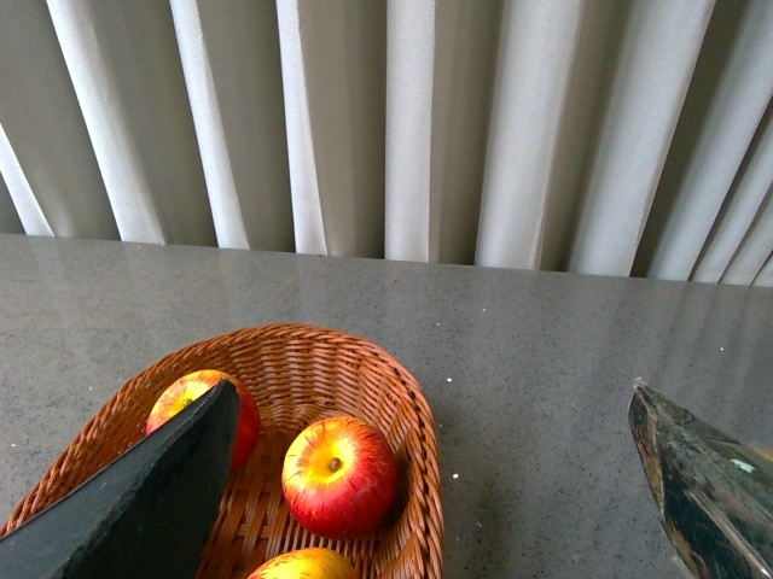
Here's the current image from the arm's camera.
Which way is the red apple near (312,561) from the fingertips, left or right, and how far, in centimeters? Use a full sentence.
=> The side-to-side move that centers the gripper on the red apple near (312,561) is 4.4 cm left.
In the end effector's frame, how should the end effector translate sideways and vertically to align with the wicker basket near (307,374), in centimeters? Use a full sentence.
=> It's 7.6 cm left and 19.5 cm down in the gripper's frame.
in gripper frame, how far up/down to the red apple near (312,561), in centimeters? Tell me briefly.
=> You'd move 15.2 cm down.
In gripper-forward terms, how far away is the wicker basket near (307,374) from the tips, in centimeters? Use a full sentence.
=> Depth-wise, along the approach, the wicker basket near (307,374) lies in front of the fingers by 24.6 cm.
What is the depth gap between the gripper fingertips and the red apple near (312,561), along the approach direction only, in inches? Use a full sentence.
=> Moving straight along its axis, the tool tip reaches the level of the red apple near (312,561) after 2.2 in.
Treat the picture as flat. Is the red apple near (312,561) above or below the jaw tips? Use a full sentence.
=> In the picture, the red apple near (312,561) is below the jaw tips.
